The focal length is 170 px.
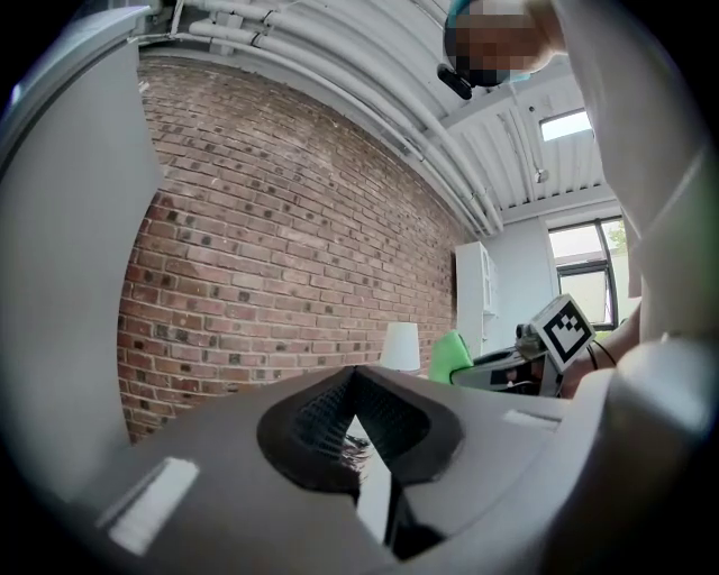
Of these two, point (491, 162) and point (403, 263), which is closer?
point (403, 263)

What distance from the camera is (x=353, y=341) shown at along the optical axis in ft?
2.767

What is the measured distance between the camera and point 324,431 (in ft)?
0.228

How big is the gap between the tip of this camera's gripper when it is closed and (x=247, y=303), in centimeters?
62.7

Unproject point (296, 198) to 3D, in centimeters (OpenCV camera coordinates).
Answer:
(-28.9, -40.8, 72.1)

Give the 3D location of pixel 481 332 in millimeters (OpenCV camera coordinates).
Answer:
(1163, 454, 1358)

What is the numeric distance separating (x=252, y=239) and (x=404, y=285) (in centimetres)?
94.4

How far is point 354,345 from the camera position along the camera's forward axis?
2.777ft

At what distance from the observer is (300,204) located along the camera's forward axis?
0.735 meters

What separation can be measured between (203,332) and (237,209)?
48.8cm

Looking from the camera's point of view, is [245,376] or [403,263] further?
[403,263]

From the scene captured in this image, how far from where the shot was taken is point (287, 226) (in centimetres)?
68.9

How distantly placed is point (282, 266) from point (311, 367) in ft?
1.506

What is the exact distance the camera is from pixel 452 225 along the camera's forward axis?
189.0 centimetres

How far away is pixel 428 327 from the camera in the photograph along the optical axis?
129.5 centimetres

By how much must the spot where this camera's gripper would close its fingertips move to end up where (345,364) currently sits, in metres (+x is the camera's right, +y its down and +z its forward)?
(-0.069, 0.347, 0.693)

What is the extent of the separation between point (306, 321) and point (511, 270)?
3172 millimetres

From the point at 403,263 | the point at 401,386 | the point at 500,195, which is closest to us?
the point at 401,386

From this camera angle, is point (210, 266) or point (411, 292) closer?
point (210, 266)

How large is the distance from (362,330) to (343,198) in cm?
74.2

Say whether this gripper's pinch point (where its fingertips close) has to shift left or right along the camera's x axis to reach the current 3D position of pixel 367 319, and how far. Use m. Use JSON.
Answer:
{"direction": "right", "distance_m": 0.049}

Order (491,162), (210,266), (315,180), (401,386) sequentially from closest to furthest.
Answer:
(401,386)
(210,266)
(315,180)
(491,162)

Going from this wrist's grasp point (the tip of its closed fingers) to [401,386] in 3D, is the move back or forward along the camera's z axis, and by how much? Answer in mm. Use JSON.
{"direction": "back", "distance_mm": 34}

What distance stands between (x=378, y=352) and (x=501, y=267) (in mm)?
2789

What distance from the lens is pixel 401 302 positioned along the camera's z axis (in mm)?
1107

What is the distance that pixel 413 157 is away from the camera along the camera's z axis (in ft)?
4.559

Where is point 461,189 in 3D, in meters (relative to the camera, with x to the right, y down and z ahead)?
(1.186, -1.098, 1.617)
